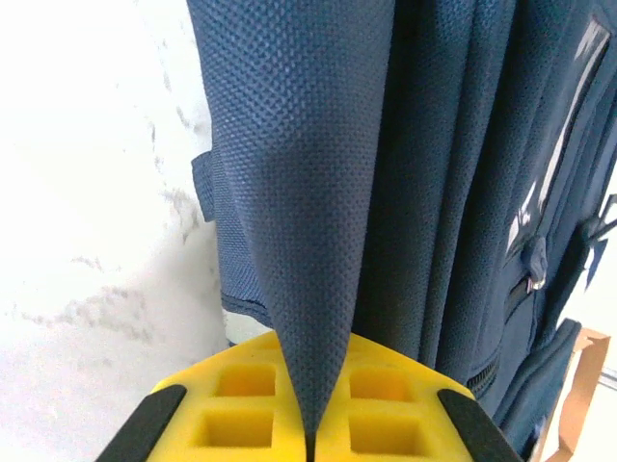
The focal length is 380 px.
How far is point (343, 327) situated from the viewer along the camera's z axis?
2.52 inches

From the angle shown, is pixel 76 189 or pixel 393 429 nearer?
pixel 393 429

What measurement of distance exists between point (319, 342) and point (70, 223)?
0.118 metres

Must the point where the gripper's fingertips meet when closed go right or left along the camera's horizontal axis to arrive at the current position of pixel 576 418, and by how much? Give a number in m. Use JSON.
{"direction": "right", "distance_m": 0.441}

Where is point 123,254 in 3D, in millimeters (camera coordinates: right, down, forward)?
(-74, 10, 152)

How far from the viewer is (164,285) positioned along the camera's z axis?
16.5 cm

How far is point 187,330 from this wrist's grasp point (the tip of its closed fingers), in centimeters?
10.2

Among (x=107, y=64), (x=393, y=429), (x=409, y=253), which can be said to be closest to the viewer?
(x=393, y=429)

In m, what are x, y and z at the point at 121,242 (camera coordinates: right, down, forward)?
(-0.074, 0.005, 0.150)

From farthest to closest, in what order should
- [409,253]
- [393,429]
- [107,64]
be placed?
[107,64]
[409,253]
[393,429]

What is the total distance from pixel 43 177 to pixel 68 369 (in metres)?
0.076

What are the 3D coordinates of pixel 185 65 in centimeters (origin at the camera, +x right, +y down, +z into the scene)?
(-4.9, -6.5, 15.0)

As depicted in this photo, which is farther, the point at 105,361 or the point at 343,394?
the point at 105,361

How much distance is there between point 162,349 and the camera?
172mm

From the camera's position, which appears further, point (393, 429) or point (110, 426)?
point (110, 426)

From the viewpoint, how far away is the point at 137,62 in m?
0.139

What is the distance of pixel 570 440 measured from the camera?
24.26 inches

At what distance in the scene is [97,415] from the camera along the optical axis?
0.522 ft

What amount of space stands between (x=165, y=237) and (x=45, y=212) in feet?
0.144

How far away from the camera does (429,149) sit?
91mm

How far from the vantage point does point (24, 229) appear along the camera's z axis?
12.9 centimetres

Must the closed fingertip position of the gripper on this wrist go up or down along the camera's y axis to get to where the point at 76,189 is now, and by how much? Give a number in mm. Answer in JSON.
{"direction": "up", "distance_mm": 44}

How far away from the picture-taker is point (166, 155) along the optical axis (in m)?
0.153

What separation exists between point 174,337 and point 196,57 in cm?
12.3

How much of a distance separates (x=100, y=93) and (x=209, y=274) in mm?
88

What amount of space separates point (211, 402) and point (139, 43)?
0.132 metres

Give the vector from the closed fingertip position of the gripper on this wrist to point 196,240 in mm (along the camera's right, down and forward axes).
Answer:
(-51, -25, 75)
